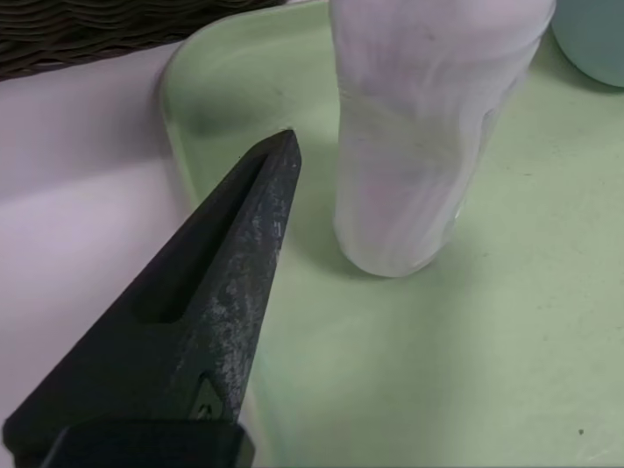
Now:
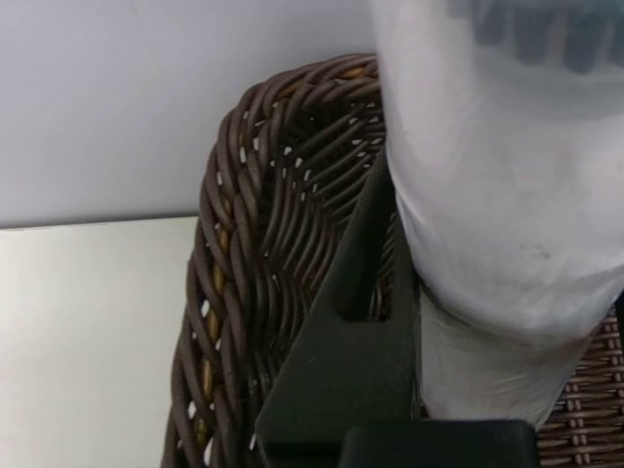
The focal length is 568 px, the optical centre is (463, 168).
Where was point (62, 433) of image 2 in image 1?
out of view
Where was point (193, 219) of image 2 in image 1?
out of view
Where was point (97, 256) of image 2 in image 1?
out of view
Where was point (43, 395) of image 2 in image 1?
out of view
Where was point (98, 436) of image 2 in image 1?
out of view
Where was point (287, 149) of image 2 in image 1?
out of view
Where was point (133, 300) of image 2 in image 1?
out of view
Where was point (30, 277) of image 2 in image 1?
out of view
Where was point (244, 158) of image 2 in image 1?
out of view
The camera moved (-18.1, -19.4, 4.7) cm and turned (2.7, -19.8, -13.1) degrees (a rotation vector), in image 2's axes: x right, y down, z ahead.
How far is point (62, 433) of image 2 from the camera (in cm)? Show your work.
Match in image 1: out of view, so can't triangulate
Depth ≈ 22.5 cm
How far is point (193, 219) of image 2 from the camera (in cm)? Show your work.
Match in image 1: out of view, so can't triangulate
Depth ≈ 27.2 cm
